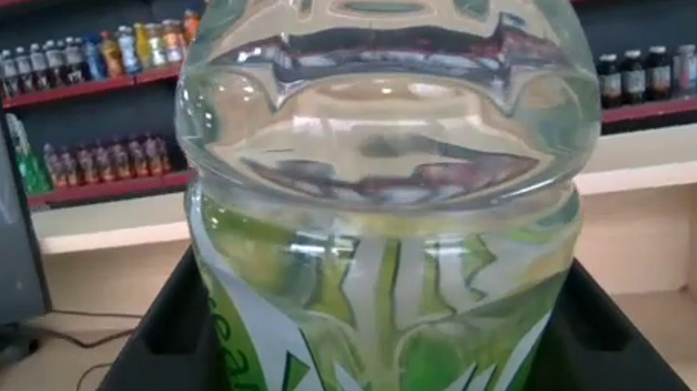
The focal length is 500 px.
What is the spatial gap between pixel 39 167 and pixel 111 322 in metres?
1.681

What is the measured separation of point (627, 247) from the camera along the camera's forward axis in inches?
21.04

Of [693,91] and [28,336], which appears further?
[693,91]

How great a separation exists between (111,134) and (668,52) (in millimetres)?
2112

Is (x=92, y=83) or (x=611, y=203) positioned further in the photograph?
(x=92, y=83)

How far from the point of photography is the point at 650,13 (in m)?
1.814

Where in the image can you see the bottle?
(381, 209)

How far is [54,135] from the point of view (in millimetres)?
2078

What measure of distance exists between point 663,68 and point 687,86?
3.74 inches

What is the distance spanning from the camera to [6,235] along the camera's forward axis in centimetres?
50.1

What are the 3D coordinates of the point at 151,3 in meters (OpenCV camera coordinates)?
(-0.780, -0.756, 1.969)

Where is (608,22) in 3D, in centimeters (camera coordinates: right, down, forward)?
(93.3, -62.3, 184.5)

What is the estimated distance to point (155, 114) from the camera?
204.4 centimetres

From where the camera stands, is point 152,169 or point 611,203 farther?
point 152,169

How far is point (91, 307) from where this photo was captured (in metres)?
0.665

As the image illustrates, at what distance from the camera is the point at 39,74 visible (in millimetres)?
1896

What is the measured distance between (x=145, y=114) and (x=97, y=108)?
0.654ft

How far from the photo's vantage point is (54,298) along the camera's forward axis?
2.168 feet
